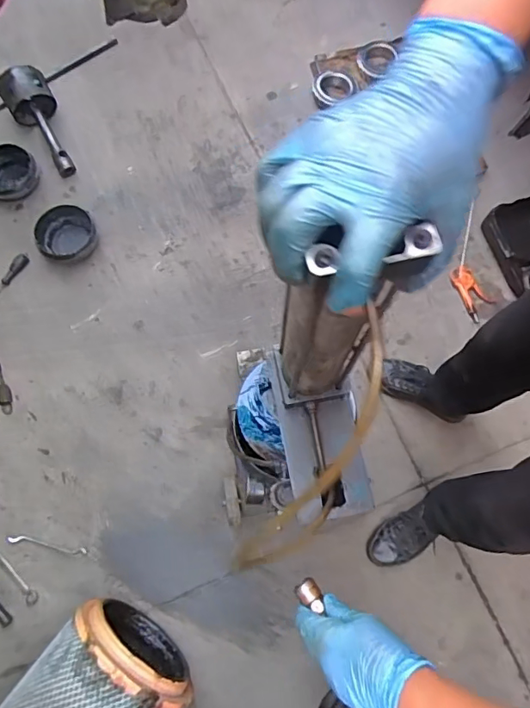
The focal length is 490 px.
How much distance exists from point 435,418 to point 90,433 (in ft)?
2.804

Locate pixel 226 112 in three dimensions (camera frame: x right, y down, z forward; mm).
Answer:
(-117, -736, 1498)

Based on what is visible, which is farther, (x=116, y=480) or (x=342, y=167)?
(x=116, y=480)

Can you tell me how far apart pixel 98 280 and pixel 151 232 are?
202mm

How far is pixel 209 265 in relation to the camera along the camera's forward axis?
1330mm

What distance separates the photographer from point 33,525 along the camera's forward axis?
1148 mm

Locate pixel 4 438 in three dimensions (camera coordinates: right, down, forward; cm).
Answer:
(-63.9, 20.8, 120.5)

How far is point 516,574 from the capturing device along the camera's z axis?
112.6 centimetres

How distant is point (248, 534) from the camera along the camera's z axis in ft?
3.710

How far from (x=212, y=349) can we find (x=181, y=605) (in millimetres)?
606

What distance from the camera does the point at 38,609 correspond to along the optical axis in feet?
3.591

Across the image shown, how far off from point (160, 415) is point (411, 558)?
2.229 feet

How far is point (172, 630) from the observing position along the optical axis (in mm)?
1093

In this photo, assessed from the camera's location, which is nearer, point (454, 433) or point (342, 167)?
point (342, 167)

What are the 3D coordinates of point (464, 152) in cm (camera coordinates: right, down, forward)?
(10.3, -10.5, 25.5)

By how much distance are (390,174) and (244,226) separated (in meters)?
1.154

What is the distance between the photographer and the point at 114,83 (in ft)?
4.992

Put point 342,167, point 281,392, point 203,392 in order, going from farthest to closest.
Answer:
point 203,392
point 281,392
point 342,167

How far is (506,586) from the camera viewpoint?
112.2cm

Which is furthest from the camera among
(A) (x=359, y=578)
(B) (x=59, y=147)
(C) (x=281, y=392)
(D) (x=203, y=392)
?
(B) (x=59, y=147)

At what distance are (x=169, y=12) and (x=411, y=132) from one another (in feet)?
3.134

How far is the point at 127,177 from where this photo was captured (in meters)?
1.420

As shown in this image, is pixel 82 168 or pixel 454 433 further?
pixel 82 168
